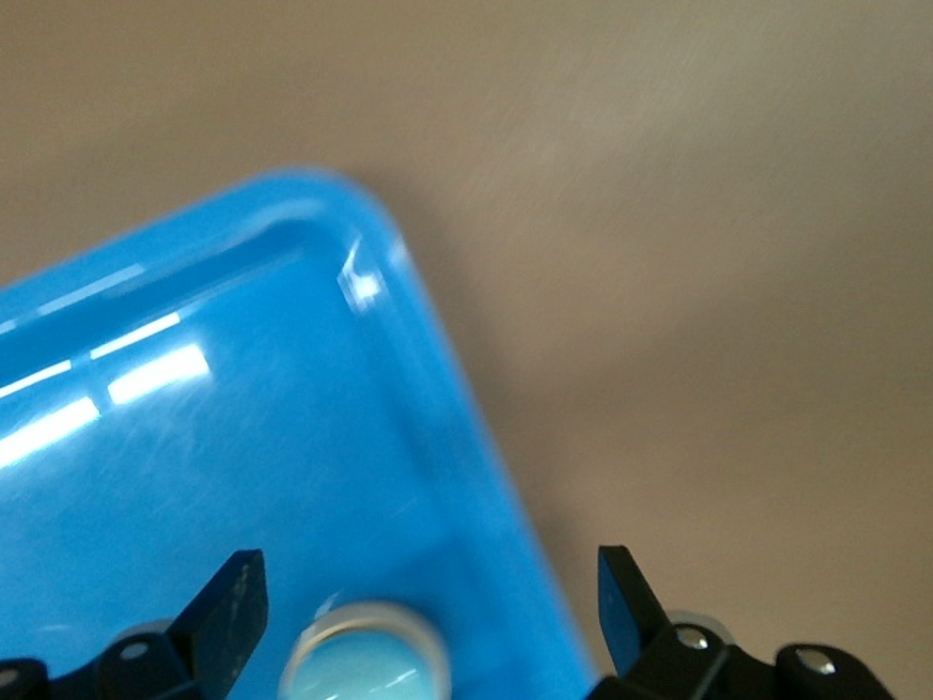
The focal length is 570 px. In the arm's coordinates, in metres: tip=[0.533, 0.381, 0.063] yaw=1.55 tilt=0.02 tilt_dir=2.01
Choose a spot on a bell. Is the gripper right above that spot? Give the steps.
Bell: pixel (363, 658)
Going straight down, the gripper lands at: (437, 487)
Error right in the picture ≈ -0.030 m
Error up in the picture ≈ -0.063 m
Picture right, in the arm's axes = (cos(yaw), sin(yaw)) = (cos(1.55), sin(1.55)) = (0.021, 1.000)
Picture up, in the arm's axes = (-sin(yaw), cos(yaw)) = (-1.000, 0.021)
Move = error right * picture right + error up * picture up = -0.030 * (0.021, 1.000) + (-0.063) * (-1.000, 0.021) = (0.062, -0.031) m
New position = tip + move = (0.533, 0.381) + (0.062, -0.031) = (0.595, 0.350) m
Length of the move = sqrt(0.062^2 + (-0.031)^2) = 0.069 m
Lined up (within 0.02 m)? 0.069 >= 0.02, so no
